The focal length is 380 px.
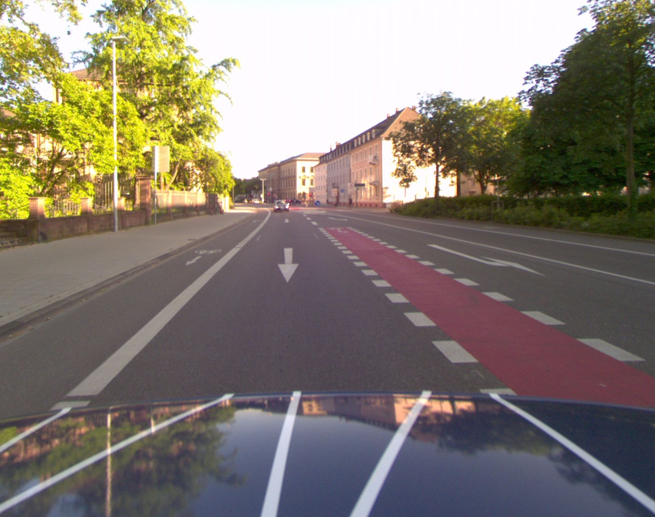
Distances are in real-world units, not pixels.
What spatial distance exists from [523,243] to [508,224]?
9468 mm

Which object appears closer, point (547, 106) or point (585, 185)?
point (547, 106)

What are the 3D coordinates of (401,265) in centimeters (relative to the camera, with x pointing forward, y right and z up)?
(943, 173, -12)

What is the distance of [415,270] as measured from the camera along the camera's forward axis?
8.81m

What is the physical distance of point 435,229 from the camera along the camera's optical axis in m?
19.5

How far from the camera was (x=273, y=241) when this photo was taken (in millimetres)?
14621

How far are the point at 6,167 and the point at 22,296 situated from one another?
38.3 ft

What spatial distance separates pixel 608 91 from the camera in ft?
53.4

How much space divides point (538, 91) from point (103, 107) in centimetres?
1982

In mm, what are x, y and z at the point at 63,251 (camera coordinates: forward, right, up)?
(10919, -7893, 191)

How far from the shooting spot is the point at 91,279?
765cm

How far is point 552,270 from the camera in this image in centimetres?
882

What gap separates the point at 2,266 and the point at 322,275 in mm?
7474

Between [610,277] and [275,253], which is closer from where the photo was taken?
[610,277]

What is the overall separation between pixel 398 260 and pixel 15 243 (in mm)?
11454

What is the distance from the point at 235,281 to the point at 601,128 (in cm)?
1746

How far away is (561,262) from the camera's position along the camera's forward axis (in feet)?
32.4

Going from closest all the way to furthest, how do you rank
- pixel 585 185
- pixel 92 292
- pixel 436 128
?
pixel 92 292 → pixel 585 185 → pixel 436 128

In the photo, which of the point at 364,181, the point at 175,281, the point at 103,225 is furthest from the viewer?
the point at 364,181

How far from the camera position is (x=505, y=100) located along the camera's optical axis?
3933cm

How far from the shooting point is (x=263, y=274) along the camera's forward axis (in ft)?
27.8

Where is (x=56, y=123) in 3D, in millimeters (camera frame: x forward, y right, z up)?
(13630, -10633, 5218)

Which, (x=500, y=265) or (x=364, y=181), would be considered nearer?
(x=500, y=265)
